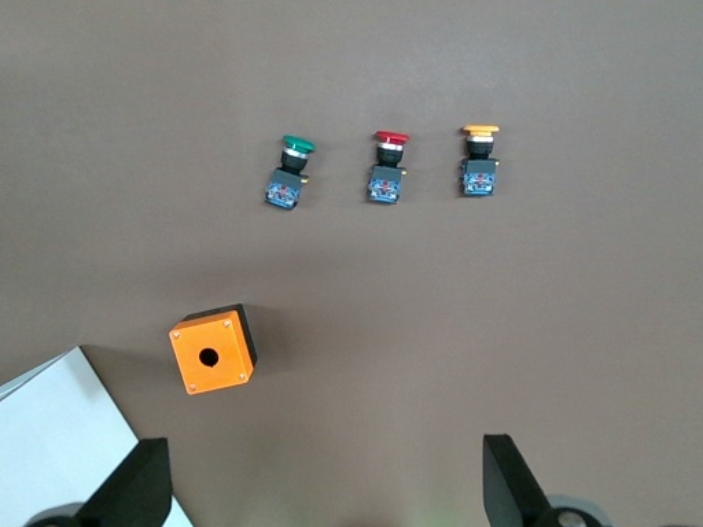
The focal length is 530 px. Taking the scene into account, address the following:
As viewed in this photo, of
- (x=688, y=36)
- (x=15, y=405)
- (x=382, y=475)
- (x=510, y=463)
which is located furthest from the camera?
(x=382, y=475)

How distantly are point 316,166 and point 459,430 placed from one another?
376 mm

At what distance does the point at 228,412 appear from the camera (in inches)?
26.63

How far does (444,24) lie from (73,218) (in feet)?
1.586

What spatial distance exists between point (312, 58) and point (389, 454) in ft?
1.621

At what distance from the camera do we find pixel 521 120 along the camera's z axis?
0.598 metres

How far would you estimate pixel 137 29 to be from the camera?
0.586m

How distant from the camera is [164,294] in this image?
0.646 metres

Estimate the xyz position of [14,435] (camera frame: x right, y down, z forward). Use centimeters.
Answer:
(-31.4, 16.0, 49.9)

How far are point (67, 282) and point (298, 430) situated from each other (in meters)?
0.336

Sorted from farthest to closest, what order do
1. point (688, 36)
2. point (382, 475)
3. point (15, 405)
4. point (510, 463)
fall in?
point (382, 475) > point (688, 36) > point (15, 405) > point (510, 463)

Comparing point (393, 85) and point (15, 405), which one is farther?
point (393, 85)

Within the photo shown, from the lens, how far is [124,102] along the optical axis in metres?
0.602

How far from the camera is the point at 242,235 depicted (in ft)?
2.070

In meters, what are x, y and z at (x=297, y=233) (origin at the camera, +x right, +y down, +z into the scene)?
(-0.064, -0.035, 0.630)

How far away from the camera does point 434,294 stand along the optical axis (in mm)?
642

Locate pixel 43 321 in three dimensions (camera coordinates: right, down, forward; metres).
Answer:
(-0.377, 0.071, 0.655)

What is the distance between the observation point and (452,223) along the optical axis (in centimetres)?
62.4

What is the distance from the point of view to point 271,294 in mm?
645

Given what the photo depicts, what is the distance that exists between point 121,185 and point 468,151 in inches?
15.96

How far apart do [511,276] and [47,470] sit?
53.2 cm

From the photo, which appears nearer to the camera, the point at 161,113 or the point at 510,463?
the point at 510,463
